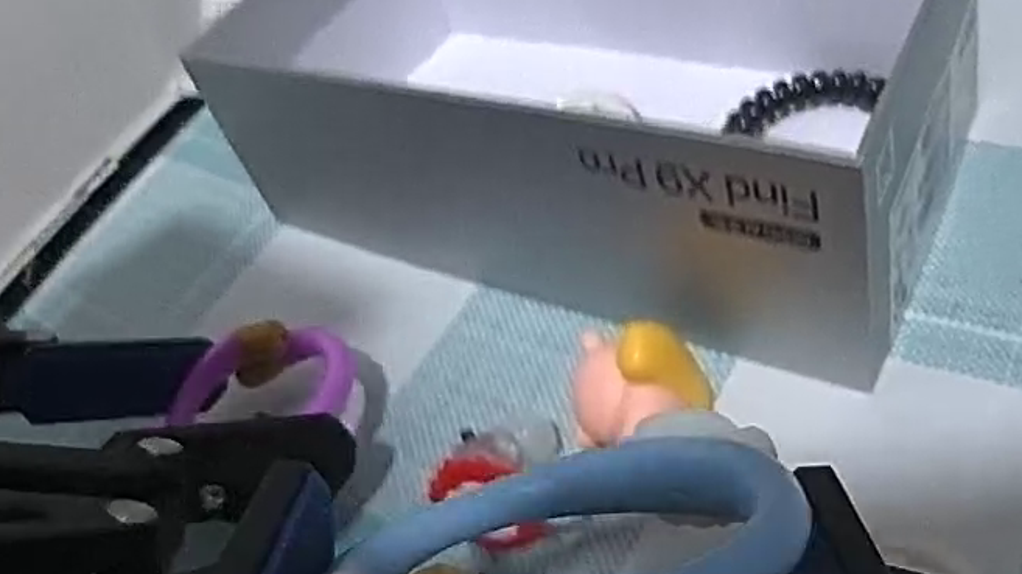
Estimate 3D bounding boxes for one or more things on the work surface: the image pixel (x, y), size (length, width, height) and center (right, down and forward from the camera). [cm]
1. pink and yellow toy: [647, 374], [2.5, 1.8, 2.5], [2.6, 2.2, 18.3] cm

